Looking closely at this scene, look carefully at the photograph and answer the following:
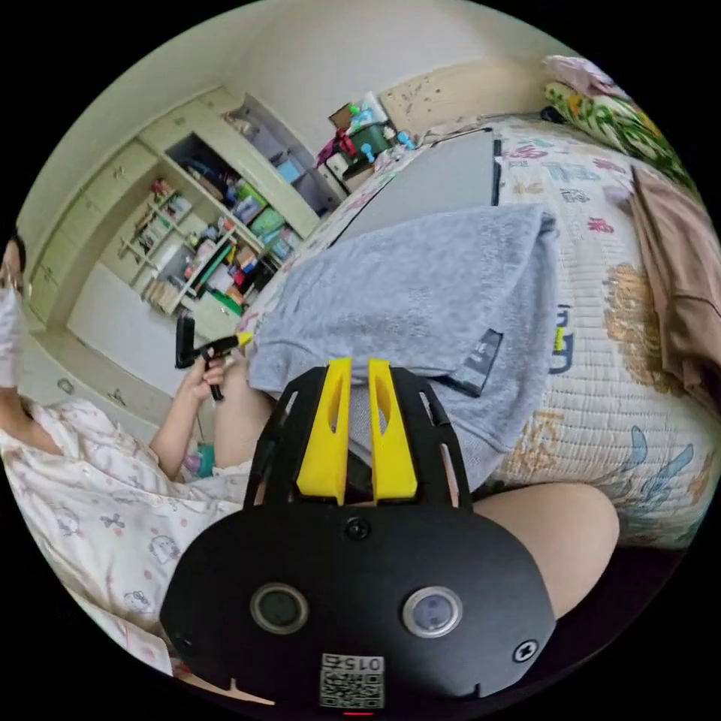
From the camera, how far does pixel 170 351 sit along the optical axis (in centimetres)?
242.9

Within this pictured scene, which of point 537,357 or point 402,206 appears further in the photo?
point 402,206

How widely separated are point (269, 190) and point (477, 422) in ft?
11.072

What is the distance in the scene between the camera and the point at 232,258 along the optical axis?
2.514m

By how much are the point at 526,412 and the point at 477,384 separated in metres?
0.061

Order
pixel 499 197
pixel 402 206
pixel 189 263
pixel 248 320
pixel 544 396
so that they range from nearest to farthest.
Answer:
pixel 544 396 → pixel 499 197 → pixel 402 206 → pixel 248 320 → pixel 189 263

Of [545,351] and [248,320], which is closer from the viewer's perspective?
[545,351]

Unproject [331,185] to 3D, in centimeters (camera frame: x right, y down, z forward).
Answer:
(-31.7, -227.3, 211.2)

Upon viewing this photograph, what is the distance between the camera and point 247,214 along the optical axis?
215.3cm

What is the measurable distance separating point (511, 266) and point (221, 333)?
287.7cm

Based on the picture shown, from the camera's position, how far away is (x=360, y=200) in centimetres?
95.5

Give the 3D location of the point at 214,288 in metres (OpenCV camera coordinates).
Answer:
(-1.955, -1.063, 2.432)

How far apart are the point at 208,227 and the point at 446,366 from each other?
141.62 inches

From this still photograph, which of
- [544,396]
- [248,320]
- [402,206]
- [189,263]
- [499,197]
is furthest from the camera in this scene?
[189,263]

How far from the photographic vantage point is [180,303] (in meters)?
2.068

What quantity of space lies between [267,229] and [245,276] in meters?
0.744

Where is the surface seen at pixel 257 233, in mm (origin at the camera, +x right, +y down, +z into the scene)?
(-1360, -1820, 2421)

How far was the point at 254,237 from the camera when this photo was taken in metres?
2.331

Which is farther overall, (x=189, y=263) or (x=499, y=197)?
(x=189, y=263)

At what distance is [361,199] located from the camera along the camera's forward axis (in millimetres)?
961

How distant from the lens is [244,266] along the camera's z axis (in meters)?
2.454

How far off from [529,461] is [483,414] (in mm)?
75

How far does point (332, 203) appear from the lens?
2892mm
